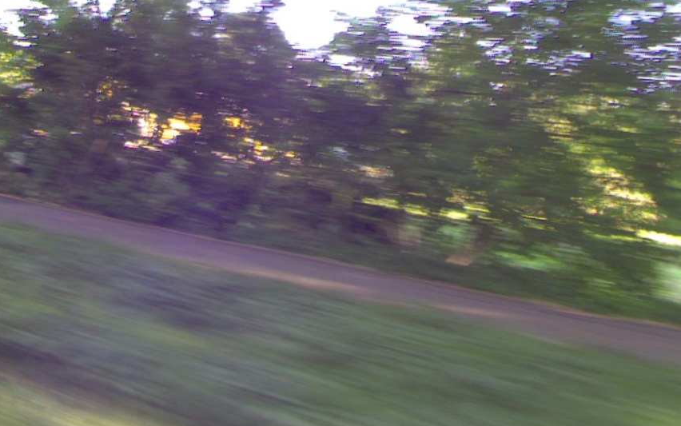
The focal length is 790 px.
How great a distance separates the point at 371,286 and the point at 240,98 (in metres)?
7.46

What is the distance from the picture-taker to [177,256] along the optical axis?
9.12 m

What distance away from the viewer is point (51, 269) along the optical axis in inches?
263

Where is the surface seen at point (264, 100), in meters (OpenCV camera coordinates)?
(-1.36, -1.93, 13.95)

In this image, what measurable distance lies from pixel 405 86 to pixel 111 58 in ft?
21.8

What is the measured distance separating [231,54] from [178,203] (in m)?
2.83

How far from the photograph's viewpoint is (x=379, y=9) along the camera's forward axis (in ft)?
45.9

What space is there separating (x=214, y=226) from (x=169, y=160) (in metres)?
1.79

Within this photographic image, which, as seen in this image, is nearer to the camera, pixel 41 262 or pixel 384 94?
pixel 41 262

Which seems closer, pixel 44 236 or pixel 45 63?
pixel 44 236

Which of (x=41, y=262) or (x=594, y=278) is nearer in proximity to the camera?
(x=41, y=262)

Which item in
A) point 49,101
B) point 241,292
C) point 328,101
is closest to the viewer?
point 241,292

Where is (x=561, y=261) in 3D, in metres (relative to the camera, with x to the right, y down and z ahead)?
(3.76, 0.78, 14.43)

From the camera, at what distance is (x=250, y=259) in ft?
32.2

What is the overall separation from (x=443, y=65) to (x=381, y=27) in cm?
153

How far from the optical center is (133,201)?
13.9 m

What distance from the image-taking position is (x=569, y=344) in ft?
22.7

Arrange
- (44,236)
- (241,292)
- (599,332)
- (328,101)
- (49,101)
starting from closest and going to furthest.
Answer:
(241,292), (599,332), (44,236), (328,101), (49,101)

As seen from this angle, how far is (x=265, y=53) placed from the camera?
15334 millimetres

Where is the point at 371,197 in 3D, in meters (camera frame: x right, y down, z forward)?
(0.45, -0.23, 12.34)

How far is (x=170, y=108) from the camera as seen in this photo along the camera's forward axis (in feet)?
45.7

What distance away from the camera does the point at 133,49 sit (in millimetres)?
16388

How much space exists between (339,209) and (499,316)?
491 centimetres
